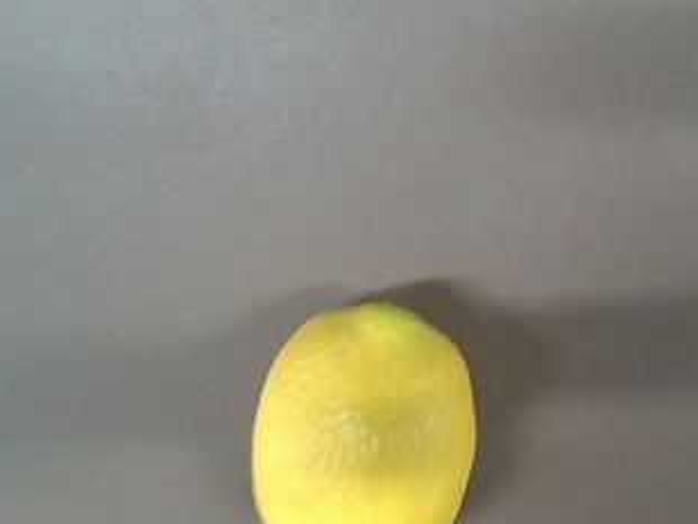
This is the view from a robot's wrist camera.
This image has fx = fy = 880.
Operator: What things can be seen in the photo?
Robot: A lemon on a grey surface.
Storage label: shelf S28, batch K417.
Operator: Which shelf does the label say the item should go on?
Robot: Shelf S28.
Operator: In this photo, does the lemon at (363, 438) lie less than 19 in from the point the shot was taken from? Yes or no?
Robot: Yes.
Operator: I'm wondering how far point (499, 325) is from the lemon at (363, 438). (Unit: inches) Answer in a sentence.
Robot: The distance from the lemon at (363, 438) to point (499, 325) is 2.6 in.
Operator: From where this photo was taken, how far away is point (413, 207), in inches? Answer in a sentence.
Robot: Point (413, 207) has a depth from the camera of 10.6 in.
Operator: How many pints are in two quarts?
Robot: There are four pints in two quarts.
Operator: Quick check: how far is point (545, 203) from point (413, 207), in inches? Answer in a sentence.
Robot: The real-world distance between point (545, 203) and point (413, 207) is approximately 1.6 in.
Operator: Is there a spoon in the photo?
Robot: No, there is no spoon in view.
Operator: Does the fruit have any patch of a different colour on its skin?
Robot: Yes, it has a greenish patch near its top end.
